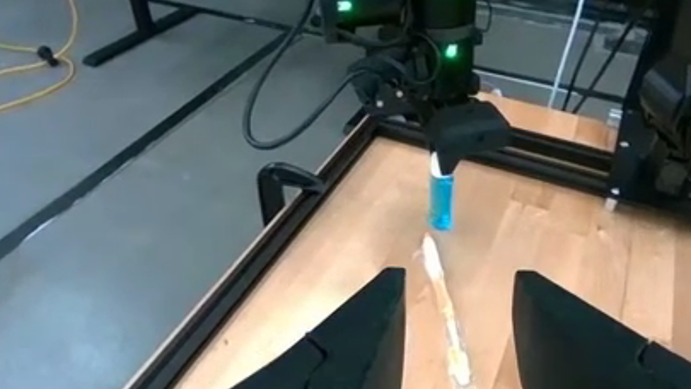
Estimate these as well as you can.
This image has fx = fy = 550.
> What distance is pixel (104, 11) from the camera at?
330 cm
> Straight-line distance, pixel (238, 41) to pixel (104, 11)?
89 cm
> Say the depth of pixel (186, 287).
169 cm
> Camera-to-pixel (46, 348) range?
153 cm
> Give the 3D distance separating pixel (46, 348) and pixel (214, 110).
123 cm
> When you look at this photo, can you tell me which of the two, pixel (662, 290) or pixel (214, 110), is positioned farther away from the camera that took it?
pixel (214, 110)
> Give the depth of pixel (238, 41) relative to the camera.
300 cm
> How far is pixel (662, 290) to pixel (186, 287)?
141 cm
